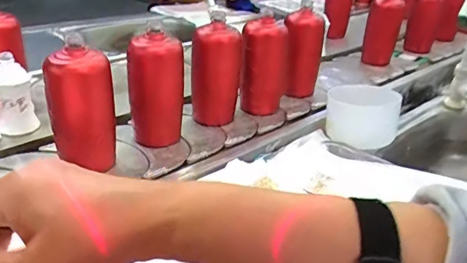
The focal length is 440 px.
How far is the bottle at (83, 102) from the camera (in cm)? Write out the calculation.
Edge pixels: (72, 32), (87, 168)
Real size ≈ 19.0 cm
Size in the image = √((87 - 72)² + (168 - 32)²) = 137 px
Depth = focal length · real size / size in the image = 440 · 19.0 / 137 = 61.0 cm
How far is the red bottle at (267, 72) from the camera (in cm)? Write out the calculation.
Edge pixels: (266, 16), (262, 115)
Real size ≈ 19.5 cm
Size in the image = √((266 - 262)² + (115 - 16)²) = 99 px
Depth = focal length · real size / size in the image = 440 · 19.5 / 99 = 86.7 cm
